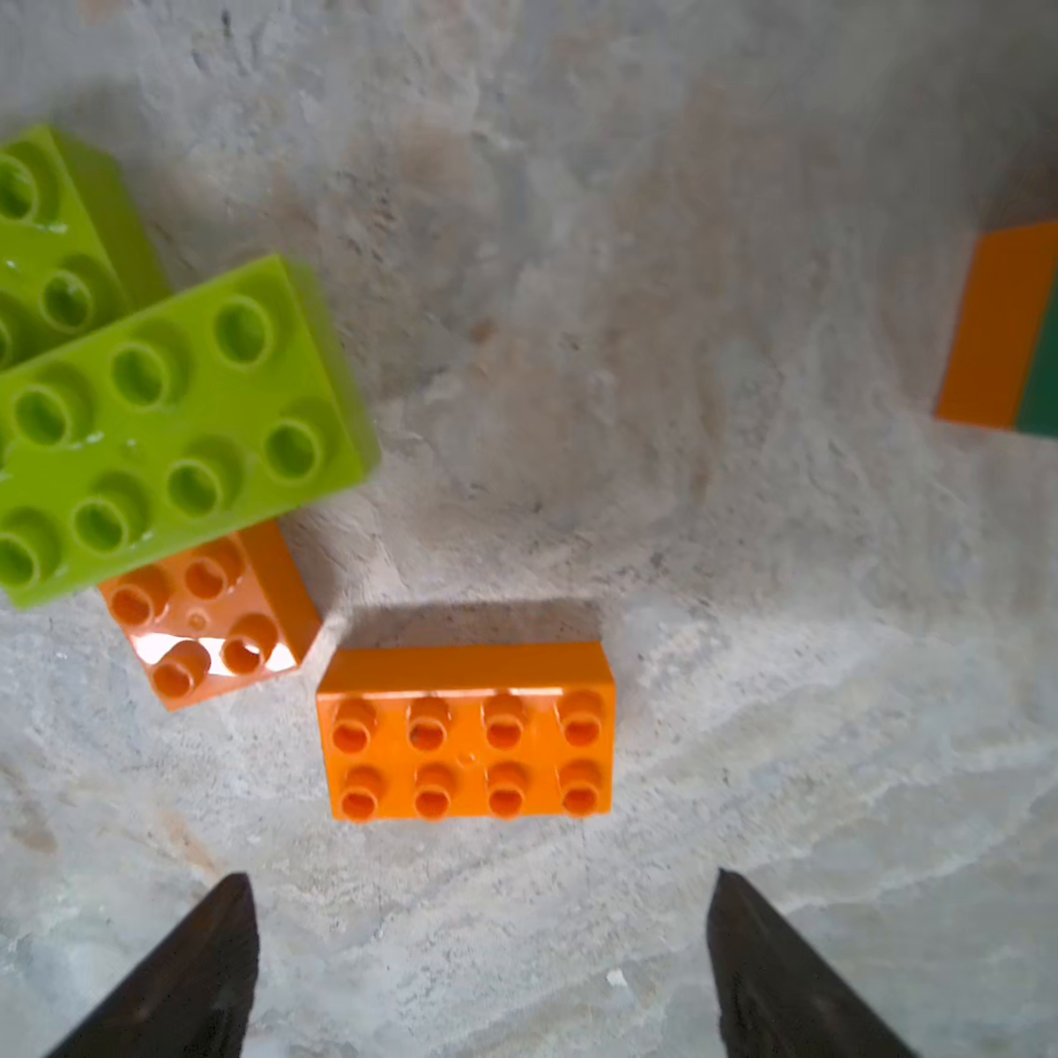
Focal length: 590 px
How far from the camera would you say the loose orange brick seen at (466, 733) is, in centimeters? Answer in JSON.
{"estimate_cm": 12.9}
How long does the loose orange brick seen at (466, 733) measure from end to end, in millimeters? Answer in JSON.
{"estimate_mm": 62}
